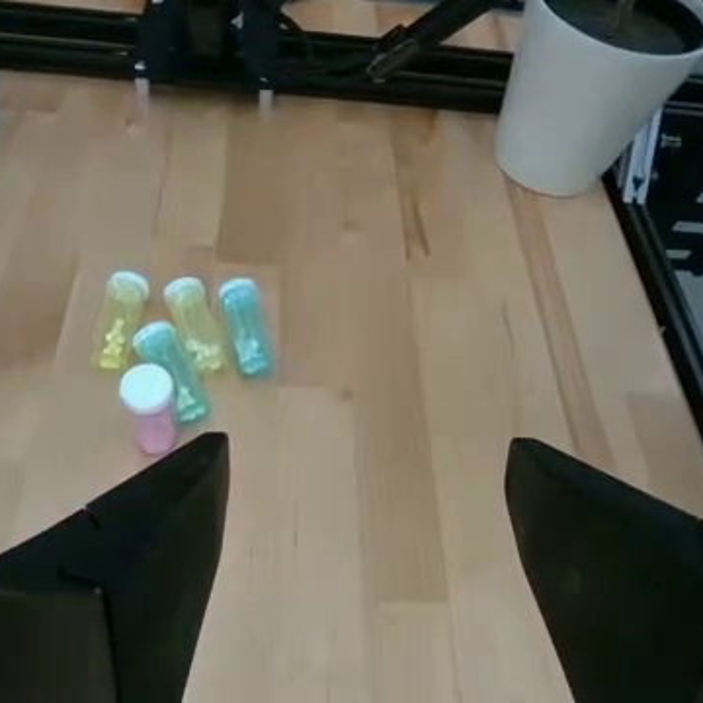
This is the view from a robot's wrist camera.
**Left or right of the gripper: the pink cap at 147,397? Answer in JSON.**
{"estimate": "left"}

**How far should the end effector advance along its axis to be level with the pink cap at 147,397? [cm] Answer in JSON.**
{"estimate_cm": 19.7}

